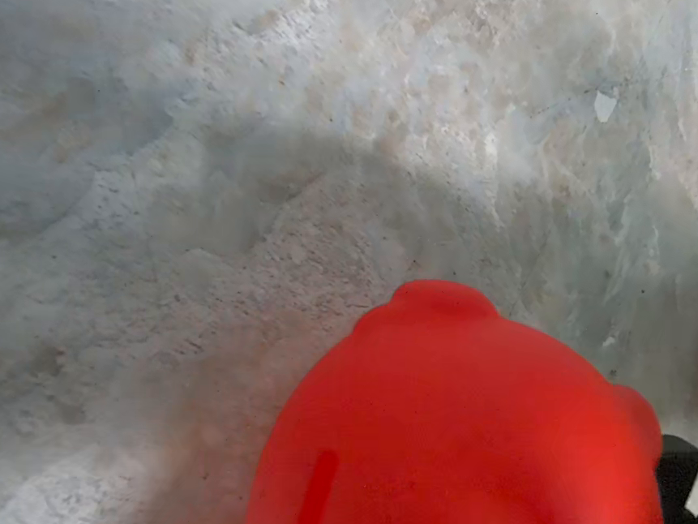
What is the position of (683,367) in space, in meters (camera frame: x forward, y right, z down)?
(0.306, 0.209, 0.062)

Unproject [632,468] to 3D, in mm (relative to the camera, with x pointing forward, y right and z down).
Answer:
(98, 57, 39)

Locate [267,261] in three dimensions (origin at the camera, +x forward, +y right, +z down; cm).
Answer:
(16.9, -2.2, 0.1)

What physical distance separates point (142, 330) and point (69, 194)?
3.5 centimetres

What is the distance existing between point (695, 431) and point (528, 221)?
0.206 meters

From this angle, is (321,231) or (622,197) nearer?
(321,231)

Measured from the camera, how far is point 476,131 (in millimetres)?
215

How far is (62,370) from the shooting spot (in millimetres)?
142

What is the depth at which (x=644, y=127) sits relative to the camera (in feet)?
0.925

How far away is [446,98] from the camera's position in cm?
20.7

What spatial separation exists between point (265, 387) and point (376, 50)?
0.110 m

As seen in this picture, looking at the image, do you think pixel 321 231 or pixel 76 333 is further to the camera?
pixel 321 231

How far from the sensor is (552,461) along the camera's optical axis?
0.093 m

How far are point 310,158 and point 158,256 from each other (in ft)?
0.173

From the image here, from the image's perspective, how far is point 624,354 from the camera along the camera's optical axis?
269 millimetres

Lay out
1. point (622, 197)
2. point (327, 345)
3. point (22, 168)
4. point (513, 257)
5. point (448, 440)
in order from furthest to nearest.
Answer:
point (622, 197), point (513, 257), point (327, 345), point (22, 168), point (448, 440)

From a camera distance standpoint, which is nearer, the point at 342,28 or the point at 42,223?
the point at 42,223

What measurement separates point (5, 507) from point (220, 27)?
0.405 ft

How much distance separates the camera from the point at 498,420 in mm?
97

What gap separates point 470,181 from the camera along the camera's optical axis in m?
0.212

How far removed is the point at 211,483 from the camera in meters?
0.159

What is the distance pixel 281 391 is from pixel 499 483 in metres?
0.090

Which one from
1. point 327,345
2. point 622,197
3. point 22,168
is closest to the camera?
point 22,168
